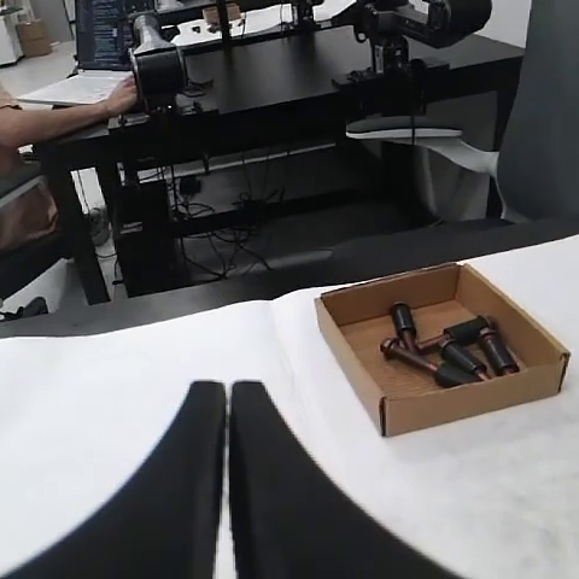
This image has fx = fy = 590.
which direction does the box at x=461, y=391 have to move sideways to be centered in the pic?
left
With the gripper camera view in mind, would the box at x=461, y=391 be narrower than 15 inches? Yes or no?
yes
